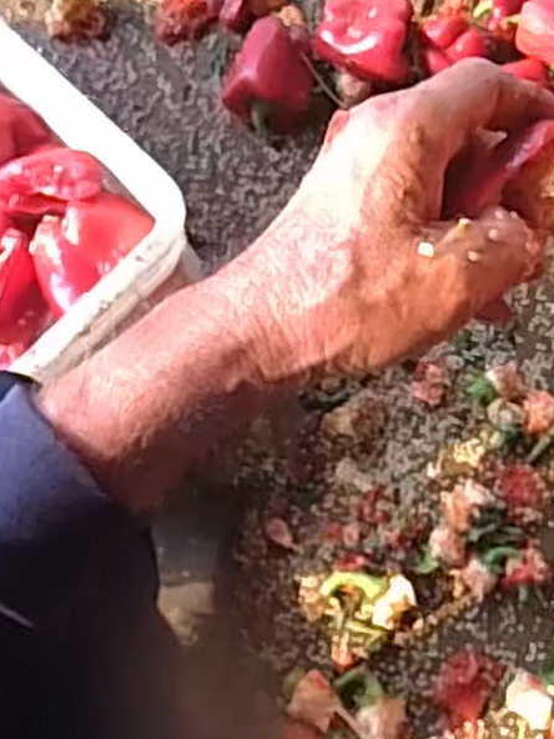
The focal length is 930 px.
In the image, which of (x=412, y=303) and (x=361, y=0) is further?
(x=361, y=0)

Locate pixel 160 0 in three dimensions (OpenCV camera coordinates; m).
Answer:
(-0.107, -0.349, 0.917)

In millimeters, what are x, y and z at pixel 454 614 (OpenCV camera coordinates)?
(148, 205, 754)

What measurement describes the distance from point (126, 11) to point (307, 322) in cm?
72.5

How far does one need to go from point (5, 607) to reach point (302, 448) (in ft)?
1.747

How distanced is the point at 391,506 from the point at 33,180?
1.258 feet

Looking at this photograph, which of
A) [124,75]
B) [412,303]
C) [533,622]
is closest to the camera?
[412,303]

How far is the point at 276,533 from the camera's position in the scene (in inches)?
30.87

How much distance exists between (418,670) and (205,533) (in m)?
0.208

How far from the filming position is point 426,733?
2.400ft

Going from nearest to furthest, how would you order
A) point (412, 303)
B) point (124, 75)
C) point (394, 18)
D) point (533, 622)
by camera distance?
1. point (412, 303)
2. point (533, 622)
3. point (394, 18)
4. point (124, 75)

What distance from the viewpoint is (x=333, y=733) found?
0.726m

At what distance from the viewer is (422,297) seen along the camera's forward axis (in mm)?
292

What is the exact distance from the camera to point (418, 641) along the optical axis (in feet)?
2.466

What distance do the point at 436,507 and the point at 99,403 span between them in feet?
1.757

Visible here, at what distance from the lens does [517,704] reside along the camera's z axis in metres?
0.715

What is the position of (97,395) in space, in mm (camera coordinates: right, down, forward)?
(-53, 8, 288)

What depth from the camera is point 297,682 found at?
744mm

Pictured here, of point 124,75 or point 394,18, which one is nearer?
point 394,18

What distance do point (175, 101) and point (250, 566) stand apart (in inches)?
17.13

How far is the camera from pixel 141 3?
0.920 meters

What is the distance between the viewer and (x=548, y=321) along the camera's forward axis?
32.14 inches

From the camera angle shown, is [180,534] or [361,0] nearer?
[180,534]
